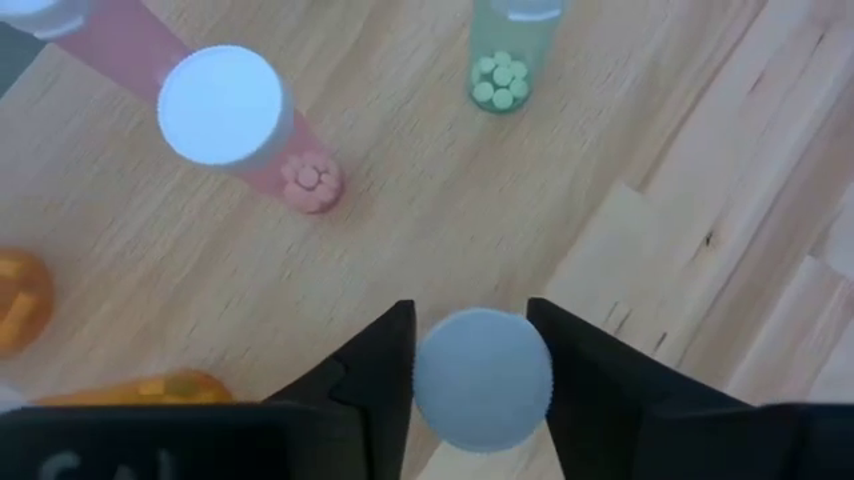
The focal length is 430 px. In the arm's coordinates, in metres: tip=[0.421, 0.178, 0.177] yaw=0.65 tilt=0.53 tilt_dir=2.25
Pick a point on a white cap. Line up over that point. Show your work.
White cap: pixel (223, 102)
Going straight down, the gripper lands at: (471, 319)
Error right in the picture ≈ -0.051 m
Error up in the picture ≈ 0.042 m
Picture right, in the arm's axes = (cos(yaw), sin(yaw)) = (cos(0.65), sin(0.65)) = (0.796, 0.605)
Picture up, in the arm's axes = (-sin(yaw), cos(yaw)) = (-0.605, 0.796)
Move = error right × picture right + error up × picture up = -0.051 × (0.796, 0.605) + 0.042 × (-0.605, 0.796) = (-0.066, 0.003) m
New position = tip + move = (0.421, 0.178) + (-0.066, 0.003) = (0.355, 0.181) m
Length of the move = √((-0.066)² + 0.003²) = 0.066 m
Lined up already (within 0.02 m)? 0.066 ≥ 0.02, so no
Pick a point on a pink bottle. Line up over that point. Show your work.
Pink bottle: pixel (111, 32)
Going straight down, the gripper lands at: (471, 319)
Error right in the picture ≈ -0.089 m
Error up in the picture ≈ 0.069 m
Picture right, in the arm's axes = (cos(yaw), sin(yaw)) = (cos(0.65), sin(0.65)) = (0.796, 0.605)
Picture up, in the arm's axes = (-sin(yaw), cos(yaw)) = (-0.605, 0.796)
Move = error right × picture right + error up × picture up = -0.089 × (0.796, 0.605) + 0.069 × (-0.605, 0.796) = (-0.113, 0.001) m
New position = tip + move = (0.421, 0.178) + (-0.113, 0.001) = (0.308, 0.179) m
Length of the move = √((-0.113)² + 0.001²) = 0.113 m
Lined up already (within 0.02 m)? 0.113 ≥ 0.02, so no
